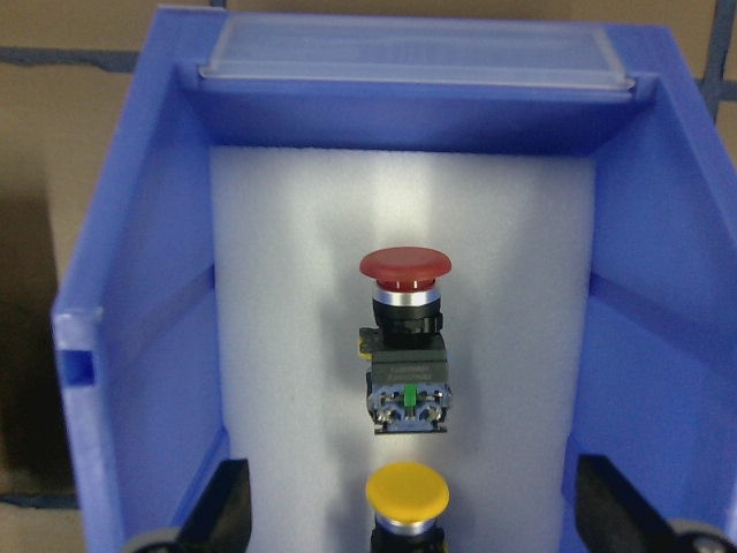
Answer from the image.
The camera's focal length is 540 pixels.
Query: Estimate the distance from the fingertips to the red-capped button. Roughly is fine.
Result: about 3 inches
